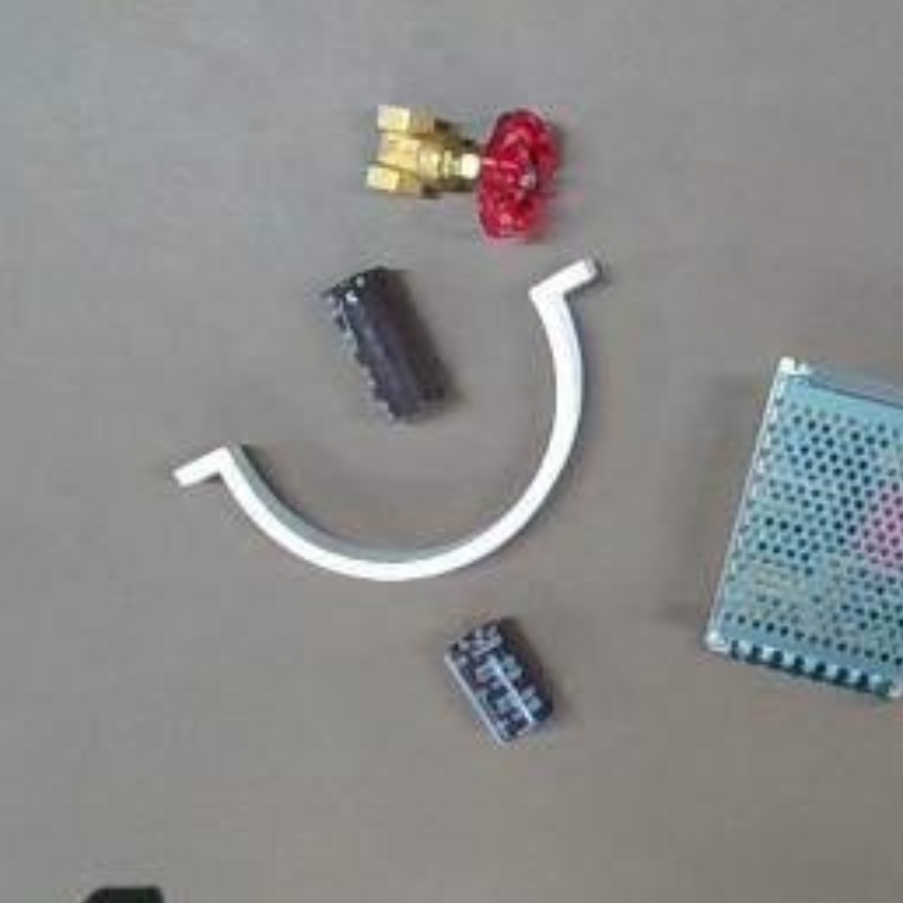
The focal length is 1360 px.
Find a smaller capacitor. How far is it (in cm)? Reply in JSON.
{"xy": [372, 309], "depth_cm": 55.8}
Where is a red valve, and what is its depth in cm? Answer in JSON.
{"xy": [519, 152], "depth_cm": 53.0}
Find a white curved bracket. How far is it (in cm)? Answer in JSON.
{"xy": [225, 467], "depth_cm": 57.3}
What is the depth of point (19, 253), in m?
0.586
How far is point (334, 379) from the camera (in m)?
0.588
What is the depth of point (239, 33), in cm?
56.6
